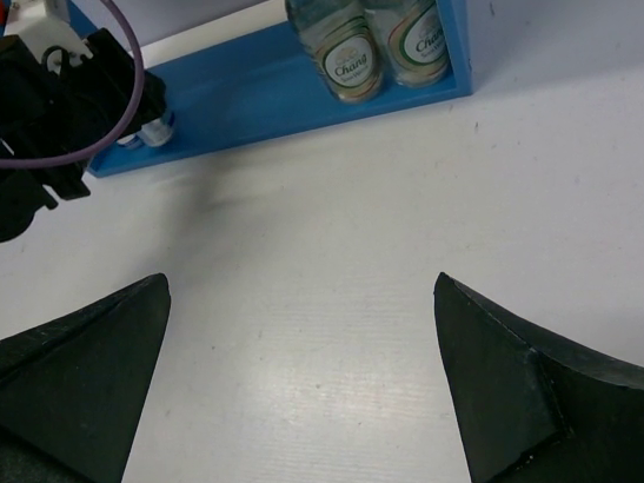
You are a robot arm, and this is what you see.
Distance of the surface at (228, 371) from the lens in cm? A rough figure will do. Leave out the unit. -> 41
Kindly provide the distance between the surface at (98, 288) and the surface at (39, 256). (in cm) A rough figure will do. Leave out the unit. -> 15
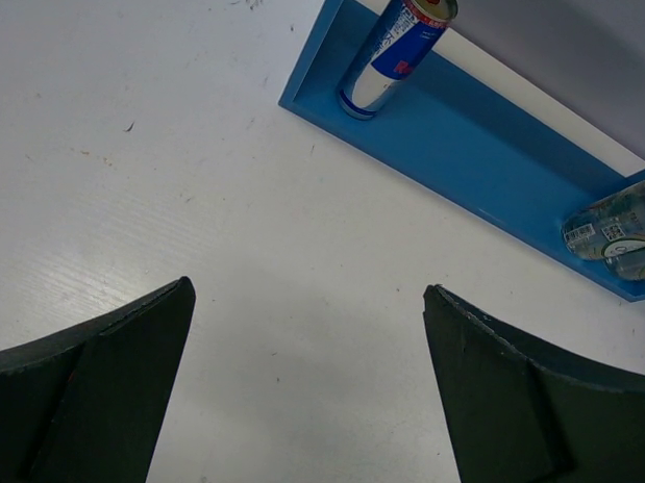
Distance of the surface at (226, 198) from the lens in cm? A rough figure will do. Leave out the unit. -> 35
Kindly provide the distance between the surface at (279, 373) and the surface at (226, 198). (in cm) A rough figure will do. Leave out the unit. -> 15
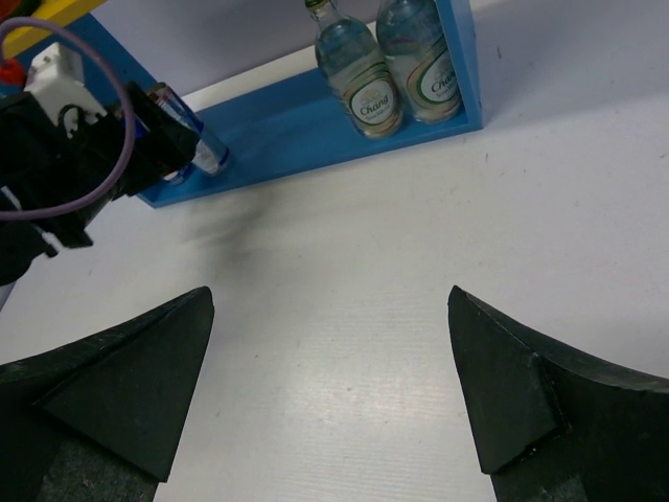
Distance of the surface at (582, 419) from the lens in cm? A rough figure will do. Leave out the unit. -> 6
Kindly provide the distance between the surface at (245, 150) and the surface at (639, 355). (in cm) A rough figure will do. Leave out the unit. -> 52
